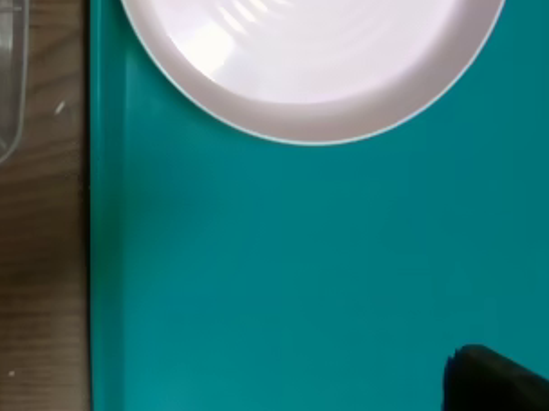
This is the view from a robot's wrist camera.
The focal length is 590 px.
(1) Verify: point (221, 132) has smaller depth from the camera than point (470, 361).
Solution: no
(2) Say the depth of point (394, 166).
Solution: Estimated at 0.313 m.
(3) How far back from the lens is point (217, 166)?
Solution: 0.283 m, roughly.
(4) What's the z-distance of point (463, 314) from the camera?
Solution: About 0.347 m.
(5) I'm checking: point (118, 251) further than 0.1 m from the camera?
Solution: yes
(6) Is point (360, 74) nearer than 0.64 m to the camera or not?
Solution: yes
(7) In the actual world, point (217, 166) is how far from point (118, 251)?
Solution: Just about 0.063 m.
